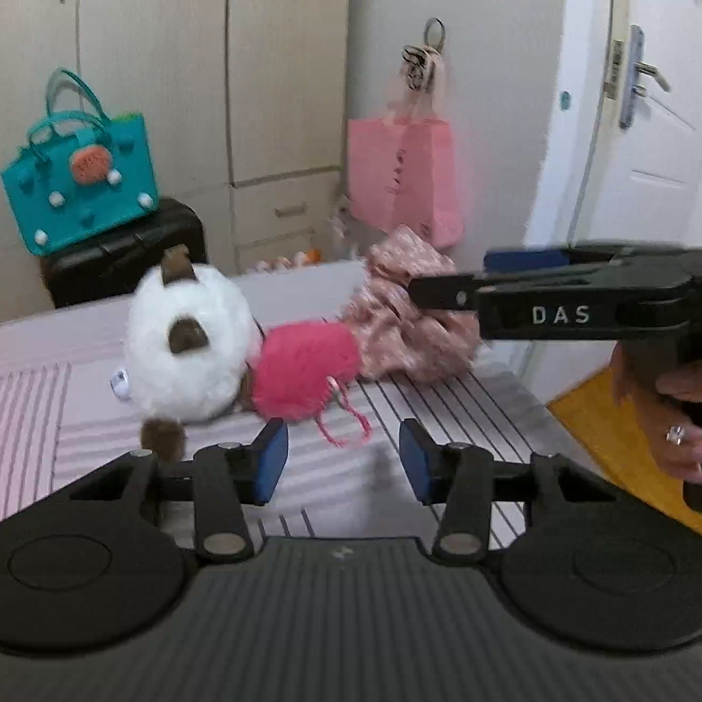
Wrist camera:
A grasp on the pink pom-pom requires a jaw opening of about 5.7 cm.
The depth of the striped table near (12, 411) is 19.0 cm.
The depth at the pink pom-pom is 19.8 cm.
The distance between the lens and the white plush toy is 17.1 cm.
